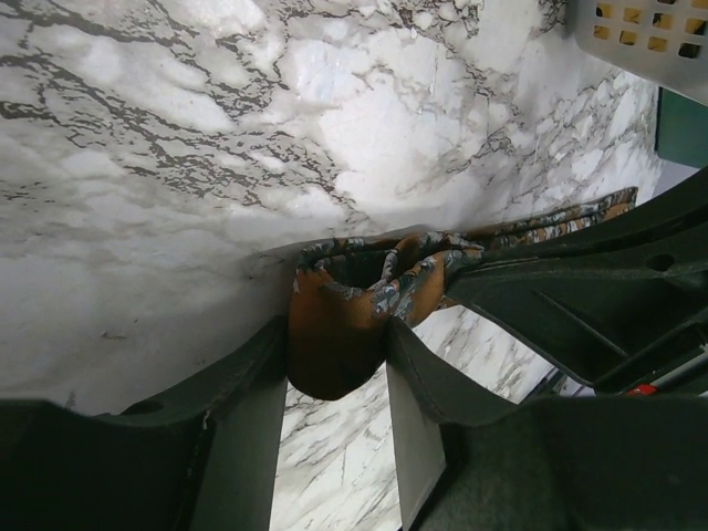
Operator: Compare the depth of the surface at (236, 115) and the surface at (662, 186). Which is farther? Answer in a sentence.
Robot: The surface at (662, 186), it's more distant.
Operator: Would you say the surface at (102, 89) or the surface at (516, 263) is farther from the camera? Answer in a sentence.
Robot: I think the surface at (516, 263).
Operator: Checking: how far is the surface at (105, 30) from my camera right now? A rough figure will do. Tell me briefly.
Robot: About 83 mm from the camera.
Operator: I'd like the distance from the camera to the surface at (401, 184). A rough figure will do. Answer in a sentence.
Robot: The surface at (401, 184) sits about 173 mm away.
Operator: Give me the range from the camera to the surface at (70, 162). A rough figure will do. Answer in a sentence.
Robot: That's 87 mm.
